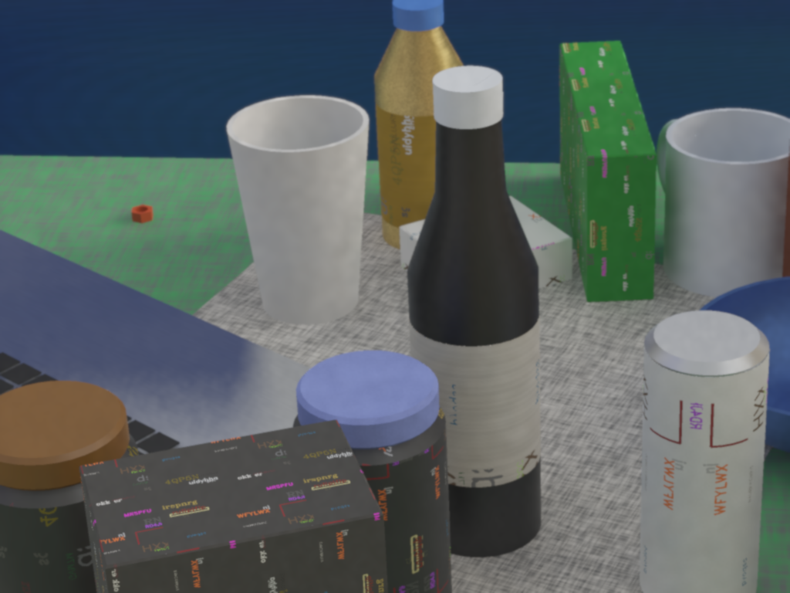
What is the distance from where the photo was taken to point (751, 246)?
3.740 ft

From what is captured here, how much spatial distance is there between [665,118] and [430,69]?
1.204 ft

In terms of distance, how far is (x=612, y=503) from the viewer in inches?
38.43

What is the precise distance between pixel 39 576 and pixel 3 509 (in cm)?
3.2

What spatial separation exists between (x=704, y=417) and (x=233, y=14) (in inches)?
29.79

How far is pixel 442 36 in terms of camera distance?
3.876ft

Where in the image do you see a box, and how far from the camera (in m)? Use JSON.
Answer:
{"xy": [607, 172], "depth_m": 1.119}

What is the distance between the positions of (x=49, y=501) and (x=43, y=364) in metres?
0.34

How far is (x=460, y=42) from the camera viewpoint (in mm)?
1486

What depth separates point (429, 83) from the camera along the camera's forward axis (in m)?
1.18

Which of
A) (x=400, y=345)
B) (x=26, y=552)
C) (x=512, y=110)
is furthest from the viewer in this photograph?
(x=512, y=110)

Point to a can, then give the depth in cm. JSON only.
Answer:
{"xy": [702, 453], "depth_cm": 84.5}

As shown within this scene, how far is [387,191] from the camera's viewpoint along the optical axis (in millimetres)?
1218

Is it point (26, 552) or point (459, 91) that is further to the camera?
point (459, 91)

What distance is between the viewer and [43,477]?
29.84 inches

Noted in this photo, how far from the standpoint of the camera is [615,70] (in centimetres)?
122.6

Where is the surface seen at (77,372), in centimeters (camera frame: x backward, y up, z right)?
(-108.8, -4.2, -17.4)

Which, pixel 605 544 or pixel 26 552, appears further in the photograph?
pixel 605 544

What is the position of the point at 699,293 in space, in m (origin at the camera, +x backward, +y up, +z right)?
(-1.162, 0.002, 0.178)
